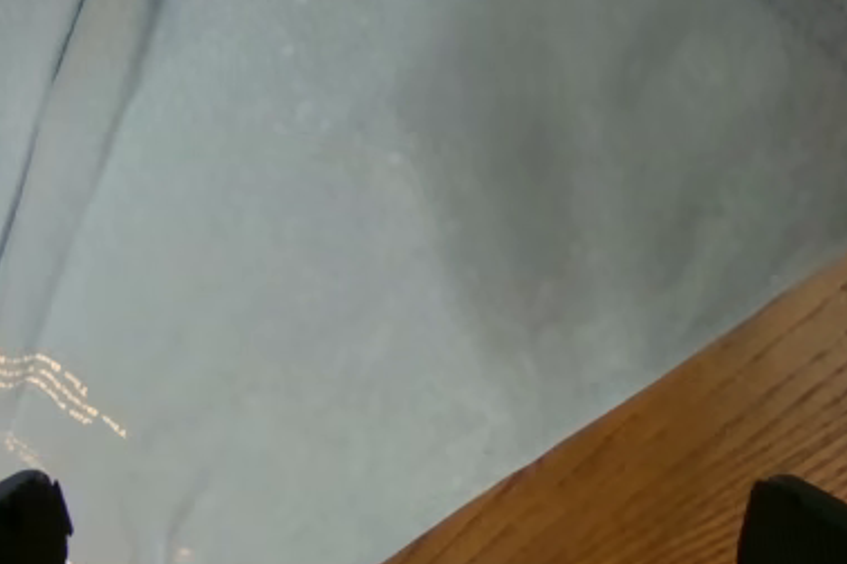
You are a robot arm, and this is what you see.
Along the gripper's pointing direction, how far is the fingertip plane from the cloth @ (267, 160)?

Looks like 0.111 m.

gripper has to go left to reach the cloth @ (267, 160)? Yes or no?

Yes.

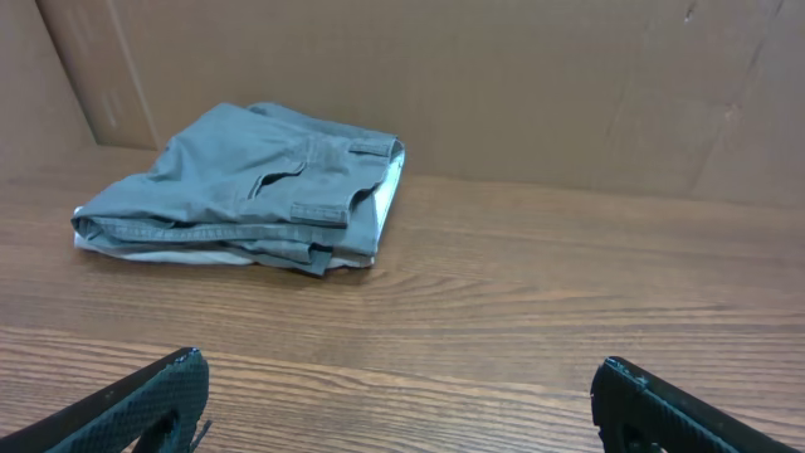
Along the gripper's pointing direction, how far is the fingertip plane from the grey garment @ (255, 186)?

Looks like 0.285 m.

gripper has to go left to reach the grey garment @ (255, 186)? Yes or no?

Yes.

